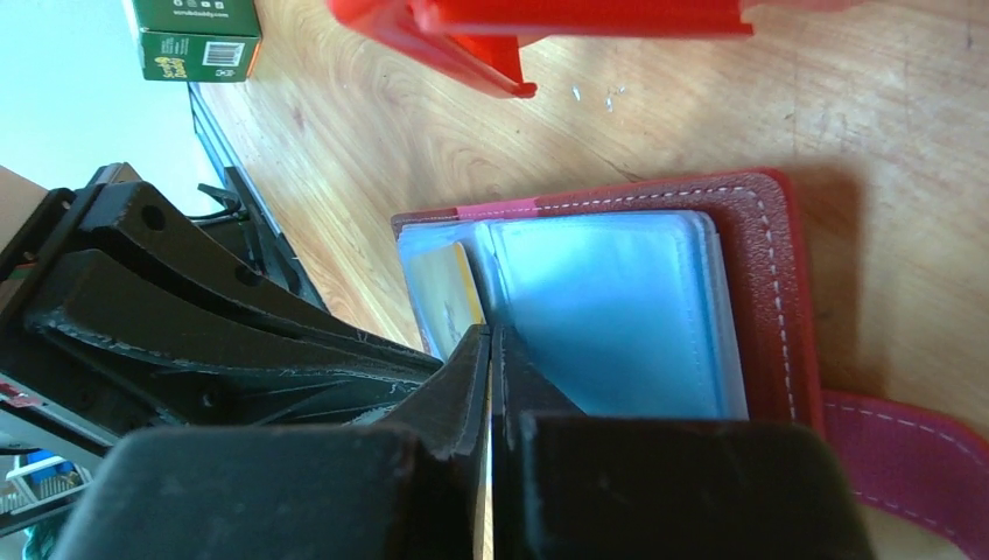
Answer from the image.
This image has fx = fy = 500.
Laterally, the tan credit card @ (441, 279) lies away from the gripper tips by 0.01 meters to the left.
